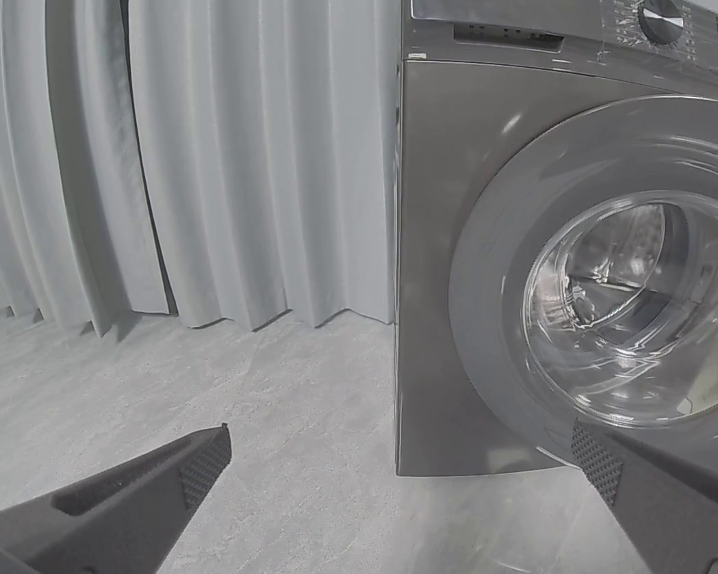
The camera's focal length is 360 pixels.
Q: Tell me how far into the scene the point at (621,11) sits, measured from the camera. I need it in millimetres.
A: Roughly 256 mm
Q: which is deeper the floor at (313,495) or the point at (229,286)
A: The point at (229,286)
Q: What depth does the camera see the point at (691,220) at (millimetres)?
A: Roughly 374 mm
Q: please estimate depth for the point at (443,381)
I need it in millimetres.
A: Roughly 524 mm
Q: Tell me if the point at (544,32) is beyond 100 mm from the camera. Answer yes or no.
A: Yes
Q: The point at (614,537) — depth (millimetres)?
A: Roughly 487 mm
